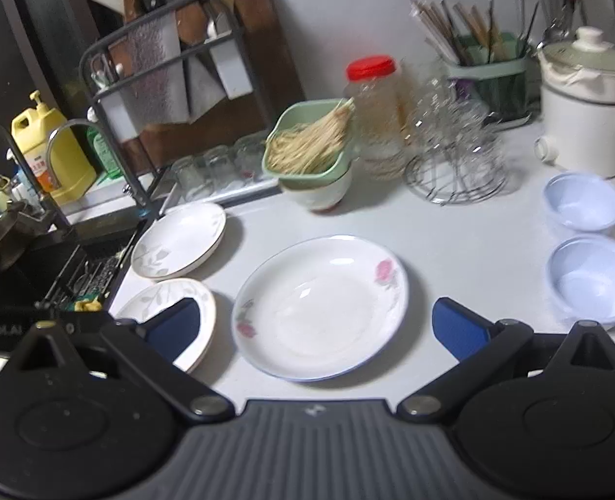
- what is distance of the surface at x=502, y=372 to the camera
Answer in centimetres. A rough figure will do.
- 7 centimetres
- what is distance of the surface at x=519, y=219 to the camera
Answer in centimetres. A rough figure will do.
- 43 centimetres
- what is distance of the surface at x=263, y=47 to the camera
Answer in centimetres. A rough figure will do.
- 57 centimetres
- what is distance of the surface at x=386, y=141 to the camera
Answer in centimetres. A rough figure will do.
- 55 centimetres
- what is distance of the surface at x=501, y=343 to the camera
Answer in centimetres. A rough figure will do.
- 8 centimetres
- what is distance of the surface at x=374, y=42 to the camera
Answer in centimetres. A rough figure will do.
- 60 centimetres
